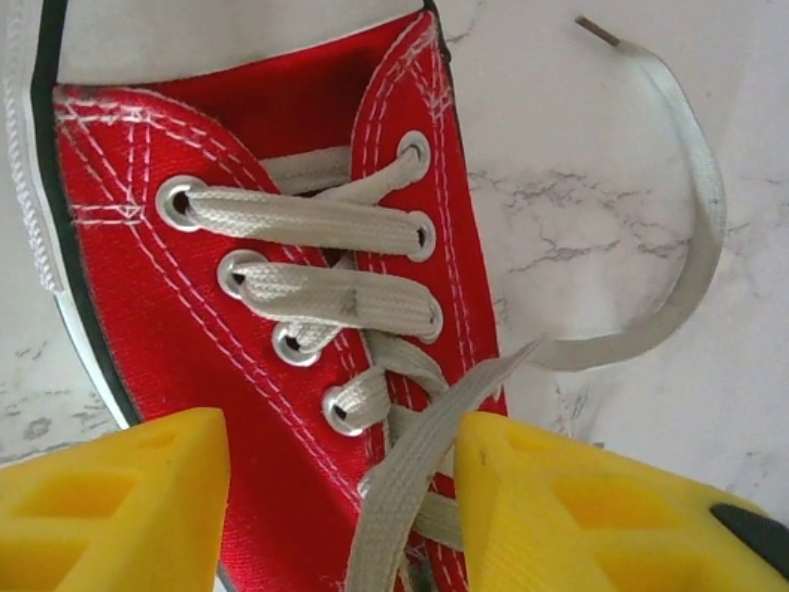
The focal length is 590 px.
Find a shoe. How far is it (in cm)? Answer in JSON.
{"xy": [236, 146], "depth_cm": 9.7}
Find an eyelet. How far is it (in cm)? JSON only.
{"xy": [172, 194], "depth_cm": 9.9}
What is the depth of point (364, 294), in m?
0.101
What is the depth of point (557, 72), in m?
0.177
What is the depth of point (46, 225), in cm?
10.1
